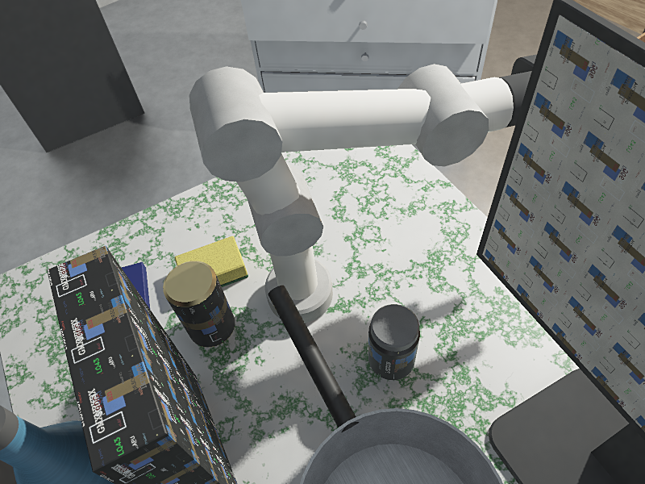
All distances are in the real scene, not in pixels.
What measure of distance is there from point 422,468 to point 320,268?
28.8cm

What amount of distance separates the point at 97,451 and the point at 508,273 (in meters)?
0.43

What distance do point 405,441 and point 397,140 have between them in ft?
1.14

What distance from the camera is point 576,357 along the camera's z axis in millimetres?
522

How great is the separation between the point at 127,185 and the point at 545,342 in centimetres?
185.0

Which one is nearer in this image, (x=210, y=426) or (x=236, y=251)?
(x=210, y=426)

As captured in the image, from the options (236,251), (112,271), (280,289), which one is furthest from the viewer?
(236,251)

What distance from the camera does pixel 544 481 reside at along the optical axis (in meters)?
0.58

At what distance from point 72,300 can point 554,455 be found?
537 mm

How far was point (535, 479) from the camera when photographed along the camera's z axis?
57.9 centimetres

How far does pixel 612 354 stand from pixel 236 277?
0.49 m

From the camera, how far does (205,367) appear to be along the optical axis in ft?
2.28

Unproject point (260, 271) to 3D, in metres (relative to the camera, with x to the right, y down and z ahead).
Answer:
(-0.093, 0.044, 0.781)

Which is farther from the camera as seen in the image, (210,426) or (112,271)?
(210,426)

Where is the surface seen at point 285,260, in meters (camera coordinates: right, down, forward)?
(-0.046, 0.022, 0.630)

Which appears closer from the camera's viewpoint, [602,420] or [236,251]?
[602,420]

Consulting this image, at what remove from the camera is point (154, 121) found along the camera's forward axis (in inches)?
92.90

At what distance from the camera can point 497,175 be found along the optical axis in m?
2.03

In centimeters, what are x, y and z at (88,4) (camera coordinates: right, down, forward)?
(-88.5, -89.7, 195.3)

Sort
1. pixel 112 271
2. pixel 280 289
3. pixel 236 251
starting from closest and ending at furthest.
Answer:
pixel 112 271 < pixel 280 289 < pixel 236 251

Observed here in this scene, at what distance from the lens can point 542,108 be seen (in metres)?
0.41

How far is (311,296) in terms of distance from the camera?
2.325 feet

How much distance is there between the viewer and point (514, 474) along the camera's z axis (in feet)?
1.92
